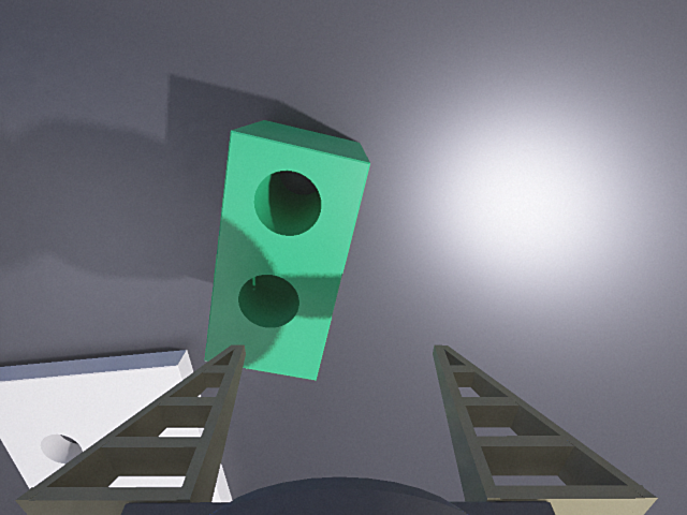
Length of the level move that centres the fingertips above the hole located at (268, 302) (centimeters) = 2.7
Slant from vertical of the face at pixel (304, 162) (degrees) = 90
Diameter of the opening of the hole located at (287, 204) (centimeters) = 2.3
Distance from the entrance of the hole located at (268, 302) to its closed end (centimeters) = 3.1
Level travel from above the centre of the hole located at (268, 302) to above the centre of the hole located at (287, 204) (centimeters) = 3.8
